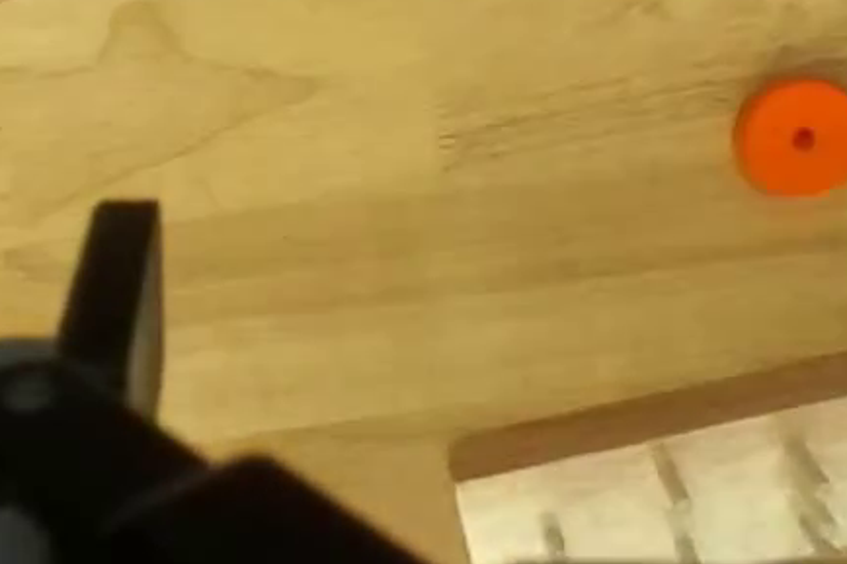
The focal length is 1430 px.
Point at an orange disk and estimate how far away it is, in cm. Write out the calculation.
Location: (777, 155)
Edge pixels: (800, 71), (800, 196)
Size in the image = 196 − 71 = 125 px
Real size ≈ 3.9 cm
Depth = focal length × real size ÷ size in the image = 1430 × 3.9 ÷ 125 = 44.6 cm
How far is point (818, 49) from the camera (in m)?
0.43
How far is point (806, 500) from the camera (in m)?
0.46
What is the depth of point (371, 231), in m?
0.45
